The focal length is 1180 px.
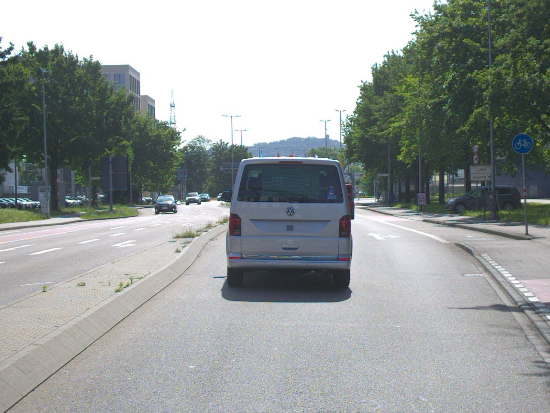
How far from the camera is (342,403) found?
843cm

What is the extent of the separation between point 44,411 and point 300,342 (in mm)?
4185

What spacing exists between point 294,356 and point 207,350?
846 mm

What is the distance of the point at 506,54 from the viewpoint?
5509cm

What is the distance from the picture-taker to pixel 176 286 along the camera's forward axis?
17.7m

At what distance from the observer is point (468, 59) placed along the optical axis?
185 ft

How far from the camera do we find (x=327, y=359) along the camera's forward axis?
34.4 feet

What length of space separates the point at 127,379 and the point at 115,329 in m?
2.96

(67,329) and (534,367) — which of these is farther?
(67,329)

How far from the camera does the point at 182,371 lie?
32.1 feet

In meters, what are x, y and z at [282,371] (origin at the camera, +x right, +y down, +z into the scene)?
(0.06, 1.36, 9.78)

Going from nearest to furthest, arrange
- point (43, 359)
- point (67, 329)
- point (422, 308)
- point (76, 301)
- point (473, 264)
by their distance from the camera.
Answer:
1. point (43, 359)
2. point (67, 329)
3. point (76, 301)
4. point (422, 308)
5. point (473, 264)

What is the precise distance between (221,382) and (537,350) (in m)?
3.75

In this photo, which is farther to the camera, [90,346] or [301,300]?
[301,300]

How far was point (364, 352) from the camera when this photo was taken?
11.0 m

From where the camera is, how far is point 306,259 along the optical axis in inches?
641

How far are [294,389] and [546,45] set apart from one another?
40.9m

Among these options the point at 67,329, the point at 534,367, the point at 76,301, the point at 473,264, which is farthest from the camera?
the point at 473,264

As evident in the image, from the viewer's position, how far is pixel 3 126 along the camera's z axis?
6491 cm

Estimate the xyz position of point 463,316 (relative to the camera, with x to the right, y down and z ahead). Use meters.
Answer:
(2.28, 1.32, 14.23)

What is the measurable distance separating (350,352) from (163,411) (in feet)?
10.7

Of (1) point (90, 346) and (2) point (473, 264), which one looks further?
(2) point (473, 264)

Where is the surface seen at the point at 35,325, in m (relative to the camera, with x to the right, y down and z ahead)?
(-2.32, 1.15, 11.45)
